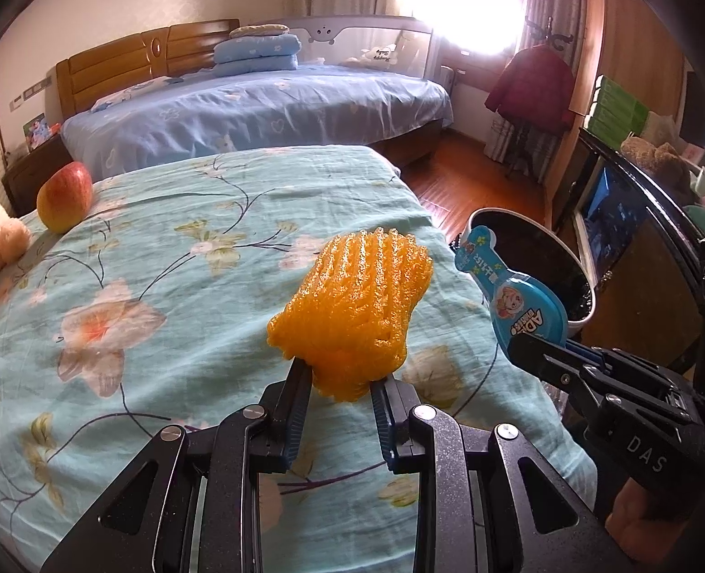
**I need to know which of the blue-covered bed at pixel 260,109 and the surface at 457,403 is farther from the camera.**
The blue-covered bed at pixel 260,109.

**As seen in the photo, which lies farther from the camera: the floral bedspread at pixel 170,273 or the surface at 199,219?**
The surface at 199,219.

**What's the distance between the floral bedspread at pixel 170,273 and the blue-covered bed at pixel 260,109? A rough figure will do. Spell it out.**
Forty-nine centimetres.

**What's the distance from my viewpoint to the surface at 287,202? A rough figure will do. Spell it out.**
Twenty-six centimetres.

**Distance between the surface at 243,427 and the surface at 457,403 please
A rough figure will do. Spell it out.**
Twelve centimetres.

